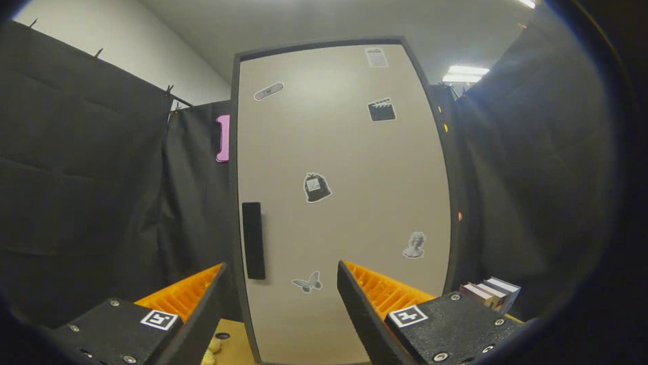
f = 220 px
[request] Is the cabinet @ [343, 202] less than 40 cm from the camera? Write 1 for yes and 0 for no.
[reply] 1
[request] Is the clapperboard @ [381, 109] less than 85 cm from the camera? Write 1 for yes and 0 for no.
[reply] 1
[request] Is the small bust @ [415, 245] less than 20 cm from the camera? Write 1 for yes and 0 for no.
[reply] 0
